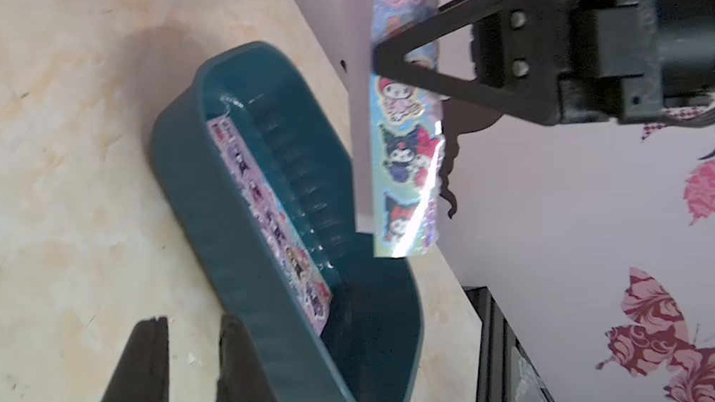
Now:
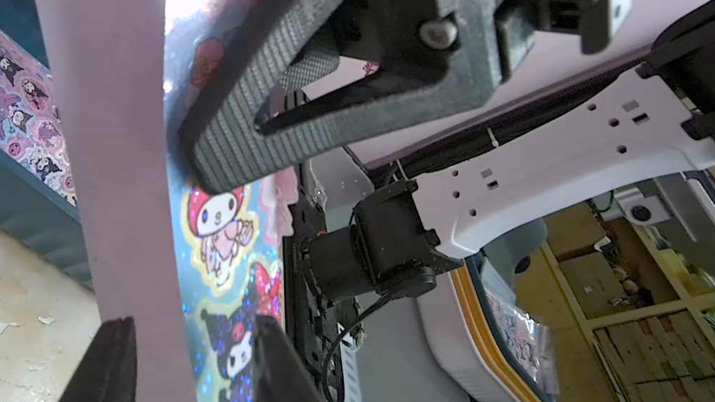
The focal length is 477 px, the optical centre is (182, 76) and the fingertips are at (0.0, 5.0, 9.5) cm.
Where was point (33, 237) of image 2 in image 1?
[233, 295]
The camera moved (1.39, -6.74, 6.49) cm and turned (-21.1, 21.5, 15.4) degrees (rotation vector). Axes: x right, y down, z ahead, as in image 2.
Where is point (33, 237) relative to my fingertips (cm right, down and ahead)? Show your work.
Same point in image 1: (233, 295)
Lens distortion: small
With the camera's turn undone = (233, 295) rotated by (21.1, -21.5, -15.4) degrees = (85, 111)
Disparity in y = 111 - 237 = -126 px
Pixels from centre = 111 - 76 = 35 px
Depth = (focal length * move down - pixels from centre * move ahead) / disparity = (477 * (-6.74) - 35 * 6.49) / (-126) = (-3214.98 - 227.15) / (-126) = -3442.13 / (-126) = 27.3 cm
Right of the camera: about -8.6 cm
Down from the camera: about 8.6 cm
From the fingertips = (right, down, depth) - fingertips = (-8.6, 8.6, 27.3) - (0.0, 5.0, 9.5) = (-8.6, 3.6, 17.8) cm
Would the fingertips close on that exact spot? no
